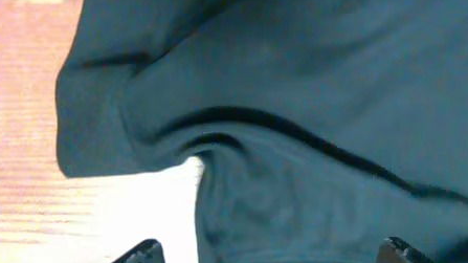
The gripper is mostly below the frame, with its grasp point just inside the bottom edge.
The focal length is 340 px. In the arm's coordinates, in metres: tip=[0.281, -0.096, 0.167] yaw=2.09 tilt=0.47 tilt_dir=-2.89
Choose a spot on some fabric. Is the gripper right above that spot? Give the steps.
Fabric: pixel (371, 78)
Going straight down, the gripper lands at: (242, 177)
Gap right in the image ≈ 0.103 m
Gap up in the image ≈ 0.080 m
Image right, in the arm's axes = (cos(yaw), sin(yaw)) = (cos(2.09), sin(2.09)) = (-0.496, 0.868)
Image up, in the arm's axes = (-sin(yaw), cos(yaw)) = (-0.868, -0.496)
Move = gap right · image right + gap up · image up = 0.103 · (-0.496, 0.868) + 0.080 · (-0.868, -0.496) = (-0.121, 0.050) m
Target = tip + move = (0.281, -0.096) + (-0.121, 0.050) = (0.160, -0.046) m
Length of the move = √((-0.121)² + 0.050²) = 0.131 m
Lined up (within 0.02 m)? 0.131 ≥ 0.02, so no
